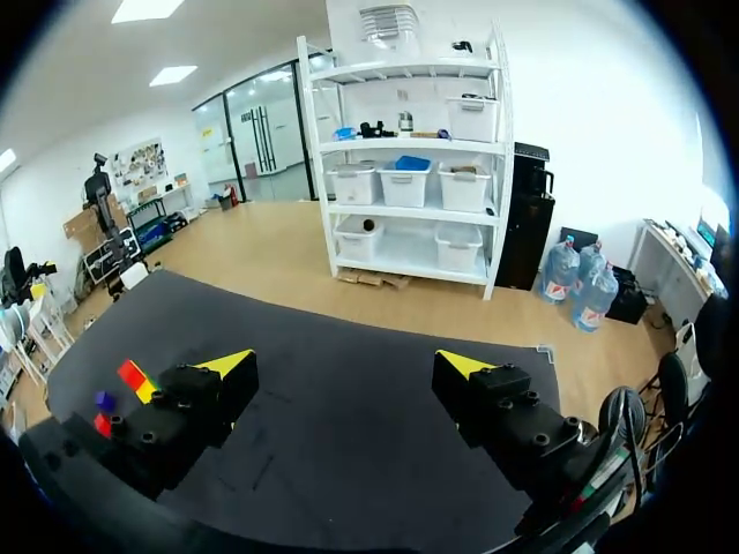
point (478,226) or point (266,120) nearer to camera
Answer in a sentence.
Point (478,226) is the nearer one.
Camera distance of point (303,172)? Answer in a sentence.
It's 11.6 feet away.
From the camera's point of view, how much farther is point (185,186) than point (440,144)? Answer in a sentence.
That's about 8.1 feet.
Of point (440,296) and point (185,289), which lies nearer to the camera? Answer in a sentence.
Point (185,289) is nearer.
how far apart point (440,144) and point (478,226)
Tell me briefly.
About 2.3 feet, straight-line.
